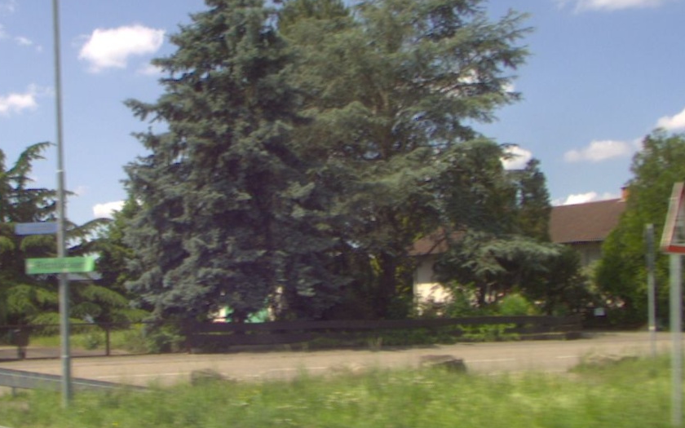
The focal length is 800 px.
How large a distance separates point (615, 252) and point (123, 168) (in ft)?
78.2

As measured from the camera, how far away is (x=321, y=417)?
30.1 ft

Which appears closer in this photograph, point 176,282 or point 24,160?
point 176,282

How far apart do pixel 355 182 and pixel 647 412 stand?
22.4m

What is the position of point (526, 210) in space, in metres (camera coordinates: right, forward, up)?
(7.77, 36.81, 0.02)

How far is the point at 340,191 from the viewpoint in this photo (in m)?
33.6

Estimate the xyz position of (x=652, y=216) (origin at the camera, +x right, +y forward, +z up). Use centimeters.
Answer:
(1369, 3915, -26)

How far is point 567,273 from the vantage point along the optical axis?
41913mm

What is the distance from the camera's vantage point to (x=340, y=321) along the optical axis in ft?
93.3

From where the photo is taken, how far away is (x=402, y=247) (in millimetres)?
35942

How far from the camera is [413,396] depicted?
946 cm

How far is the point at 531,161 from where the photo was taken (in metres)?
37.3

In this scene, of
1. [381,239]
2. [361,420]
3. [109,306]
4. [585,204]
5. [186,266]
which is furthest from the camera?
[585,204]

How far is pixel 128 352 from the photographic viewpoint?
1049 inches

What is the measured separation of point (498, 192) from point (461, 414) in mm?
27751

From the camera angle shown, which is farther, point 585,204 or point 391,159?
point 585,204

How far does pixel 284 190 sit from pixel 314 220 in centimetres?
144

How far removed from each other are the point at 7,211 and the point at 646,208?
1279 inches

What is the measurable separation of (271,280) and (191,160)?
6.61 meters

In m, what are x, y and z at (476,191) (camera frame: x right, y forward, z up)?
(6.18, 40.08, 0.91)

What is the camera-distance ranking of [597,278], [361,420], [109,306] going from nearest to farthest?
[361,420]
[597,278]
[109,306]

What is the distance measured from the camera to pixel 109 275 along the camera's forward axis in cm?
5094

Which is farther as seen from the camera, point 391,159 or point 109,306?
point 109,306
